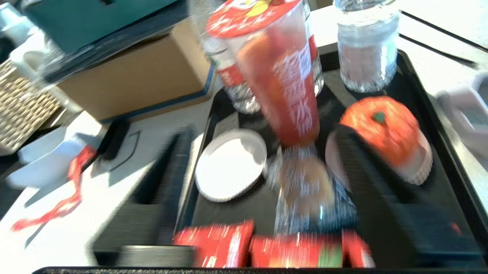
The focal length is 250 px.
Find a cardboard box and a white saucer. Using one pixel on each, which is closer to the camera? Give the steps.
Cardboard box: at (154, 77), depth ≈ 44.8 cm
White saucer: at (233, 158), depth ≈ 35.7 cm
Depths: 35.7 < 44.8
Closer: white saucer
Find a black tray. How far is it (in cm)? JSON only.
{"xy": [448, 189], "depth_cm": 23.5}
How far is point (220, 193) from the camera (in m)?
0.32
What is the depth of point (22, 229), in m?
0.43
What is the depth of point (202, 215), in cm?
32.1
